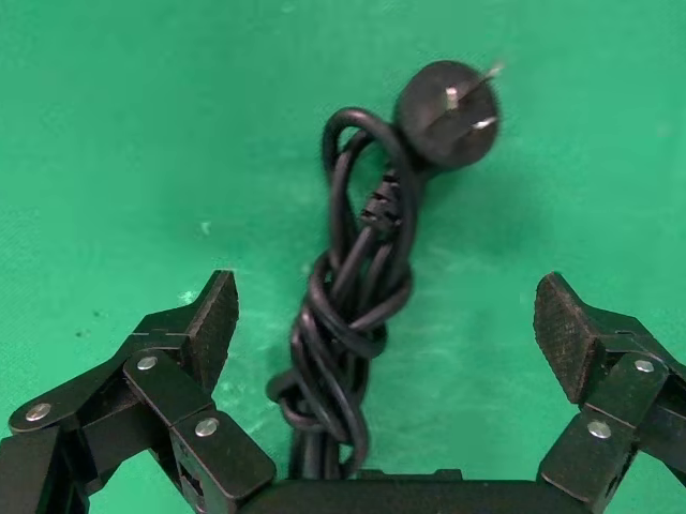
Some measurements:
* **the round plug @ (x=447, y=112) depth (from camera) (m):** 0.150
* **the spot at (x=243, y=225) depth (from camera) (m):** 0.192
* **the spot at (x=33, y=220) depth (from camera) (m):** 0.192
* **the spot at (x=146, y=151) depth (from camera) (m):** 0.187
* **the spot at (x=435, y=436) depth (from camera) (m):** 0.207
* **the spot at (x=401, y=367) depth (from camera) (m):** 0.200
* **viewer distance to the spot at (x=528, y=43) (m):** 0.175
* **3D distance between the spot at (x=259, y=311) and the round plug @ (x=447, y=112) (m):** 0.109
